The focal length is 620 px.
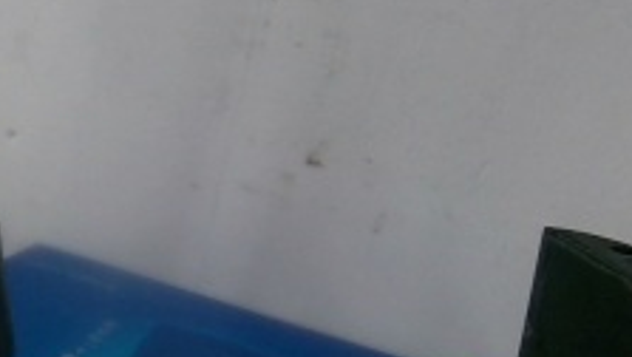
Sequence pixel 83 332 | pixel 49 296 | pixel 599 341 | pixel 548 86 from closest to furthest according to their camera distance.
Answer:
pixel 599 341, pixel 83 332, pixel 49 296, pixel 548 86

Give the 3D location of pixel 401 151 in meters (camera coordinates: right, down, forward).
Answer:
(0.036, -0.011, 0.283)

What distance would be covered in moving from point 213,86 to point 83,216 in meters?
0.096

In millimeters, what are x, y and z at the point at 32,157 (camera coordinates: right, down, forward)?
(-145, -12, 298)

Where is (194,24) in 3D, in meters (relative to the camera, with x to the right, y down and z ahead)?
(-0.056, -0.070, 0.281)

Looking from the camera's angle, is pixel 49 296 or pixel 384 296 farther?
pixel 384 296

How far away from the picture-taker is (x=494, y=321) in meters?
0.292

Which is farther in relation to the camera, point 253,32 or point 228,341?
point 253,32

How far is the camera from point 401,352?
29.8 centimetres

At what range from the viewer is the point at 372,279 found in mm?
294

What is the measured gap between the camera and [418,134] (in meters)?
0.281

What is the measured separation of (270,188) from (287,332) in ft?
0.224

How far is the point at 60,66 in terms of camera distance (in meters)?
0.289

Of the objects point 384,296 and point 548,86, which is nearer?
point 548,86

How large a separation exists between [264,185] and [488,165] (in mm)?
97

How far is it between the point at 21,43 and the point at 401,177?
19.3 centimetres

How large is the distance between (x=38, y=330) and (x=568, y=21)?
242 millimetres

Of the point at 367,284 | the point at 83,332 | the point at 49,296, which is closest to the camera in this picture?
the point at 83,332

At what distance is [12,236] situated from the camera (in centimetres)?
30.7

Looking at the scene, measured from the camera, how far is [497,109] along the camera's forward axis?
277 millimetres

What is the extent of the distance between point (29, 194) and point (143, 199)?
63mm

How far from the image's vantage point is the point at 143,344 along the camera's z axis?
235 mm

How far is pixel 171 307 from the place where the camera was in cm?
27.7
